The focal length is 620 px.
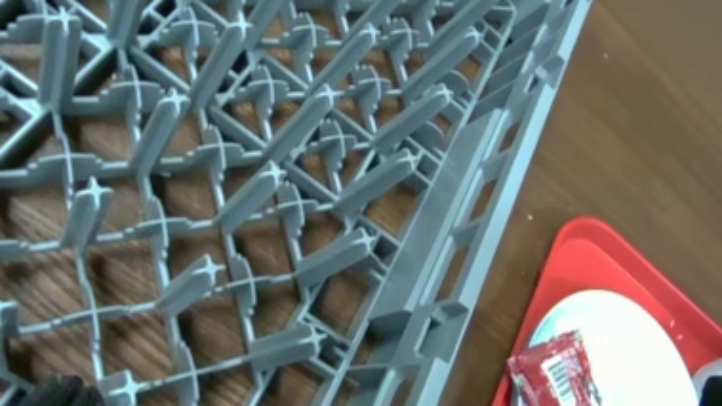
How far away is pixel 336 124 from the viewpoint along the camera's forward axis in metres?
0.377

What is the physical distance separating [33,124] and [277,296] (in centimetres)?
15.1

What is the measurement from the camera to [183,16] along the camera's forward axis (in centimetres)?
36.2

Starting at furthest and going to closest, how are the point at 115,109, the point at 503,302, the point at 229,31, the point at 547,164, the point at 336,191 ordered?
1. the point at 547,164
2. the point at 503,302
3. the point at 336,191
4. the point at 115,109
5. the point at 229,31

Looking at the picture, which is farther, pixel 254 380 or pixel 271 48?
pixel 271 48

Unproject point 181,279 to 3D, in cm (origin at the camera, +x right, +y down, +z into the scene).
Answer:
(-8.5, 3.6, 30.3)

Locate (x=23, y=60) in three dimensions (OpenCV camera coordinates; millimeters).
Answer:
(-172, -73, 323)

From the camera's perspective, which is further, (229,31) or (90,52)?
(90,52)

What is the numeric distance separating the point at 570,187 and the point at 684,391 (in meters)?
0.185

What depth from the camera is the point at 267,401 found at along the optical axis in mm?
334

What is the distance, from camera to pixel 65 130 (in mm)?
323

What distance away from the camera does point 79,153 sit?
12.32 inches

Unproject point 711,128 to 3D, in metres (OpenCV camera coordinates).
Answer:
(0.375, -0.080, 0.635)

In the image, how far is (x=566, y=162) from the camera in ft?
1.666

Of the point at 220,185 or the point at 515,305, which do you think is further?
the point at 515,305

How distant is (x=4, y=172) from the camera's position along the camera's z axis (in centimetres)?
29.4

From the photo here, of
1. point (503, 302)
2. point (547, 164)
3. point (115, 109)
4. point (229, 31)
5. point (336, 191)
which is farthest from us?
point (547, 164)

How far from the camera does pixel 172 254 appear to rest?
334 millimetres

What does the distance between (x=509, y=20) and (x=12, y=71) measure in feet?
1.178

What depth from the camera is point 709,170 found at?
609 millimetres

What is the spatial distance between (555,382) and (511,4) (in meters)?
0.301

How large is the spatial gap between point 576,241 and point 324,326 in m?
0.232

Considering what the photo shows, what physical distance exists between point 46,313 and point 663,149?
53.4 centimetres
